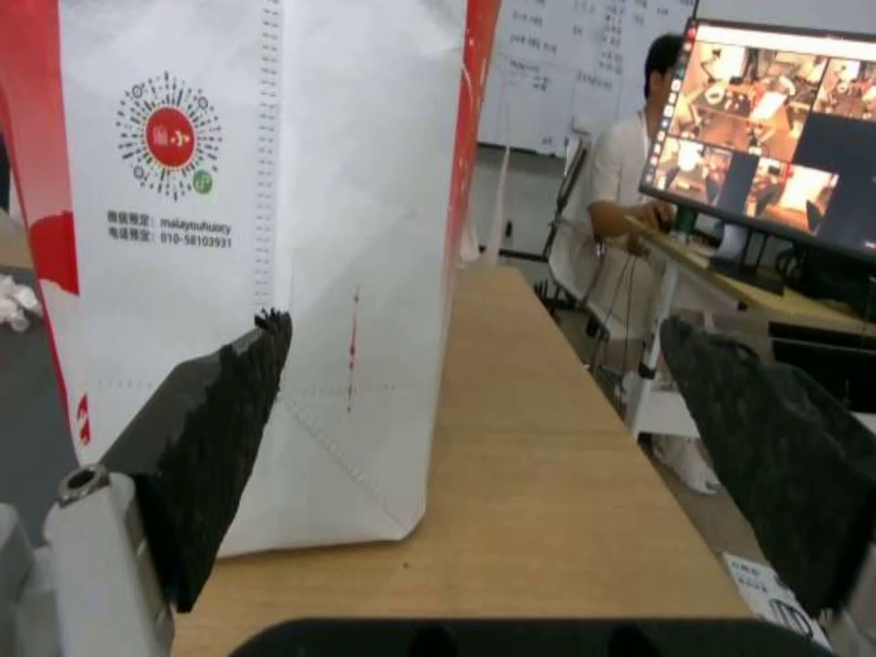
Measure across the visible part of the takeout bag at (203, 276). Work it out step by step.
Physical span ≈ 22.9 cm
Edges: (38, 276), (452, 276)
Apparent span = 452 - 38 = 414 px
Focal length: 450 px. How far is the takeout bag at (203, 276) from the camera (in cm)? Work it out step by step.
Depth = focal length · physical span / apparent span = 450 · 22.9 / 414 = 24.9 cm
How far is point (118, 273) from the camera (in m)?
0.230
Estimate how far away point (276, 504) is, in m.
0.283
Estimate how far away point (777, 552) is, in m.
0.086
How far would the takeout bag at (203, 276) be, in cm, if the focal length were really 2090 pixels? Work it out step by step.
Depth = focal length · physical span / apparent span = 2090 · 22.9 / 414 = 115.6 cm
